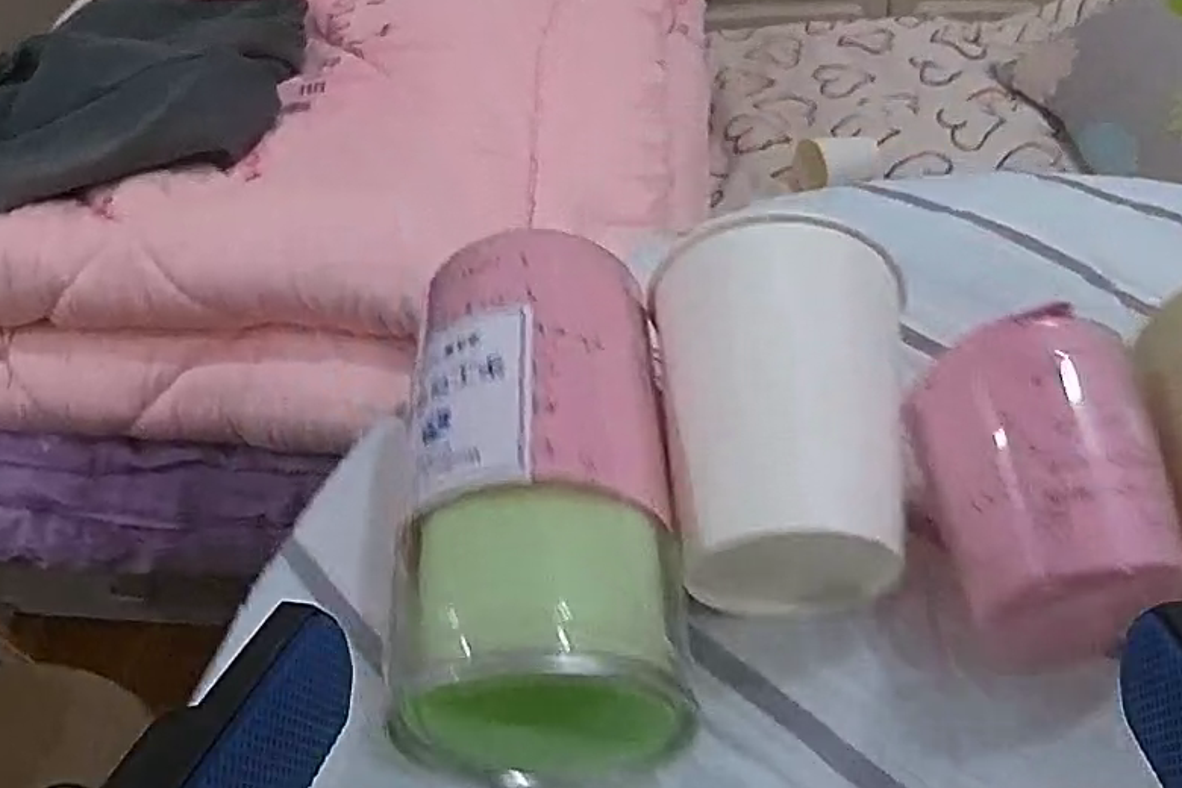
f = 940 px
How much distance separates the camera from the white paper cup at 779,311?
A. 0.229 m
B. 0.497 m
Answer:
A
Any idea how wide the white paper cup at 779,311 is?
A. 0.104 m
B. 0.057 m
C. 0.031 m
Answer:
B
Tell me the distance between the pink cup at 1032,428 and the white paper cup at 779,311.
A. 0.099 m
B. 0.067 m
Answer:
B
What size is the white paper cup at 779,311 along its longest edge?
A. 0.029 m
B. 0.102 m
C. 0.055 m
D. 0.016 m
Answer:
B
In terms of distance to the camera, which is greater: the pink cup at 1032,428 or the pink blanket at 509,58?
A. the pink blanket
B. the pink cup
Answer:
A
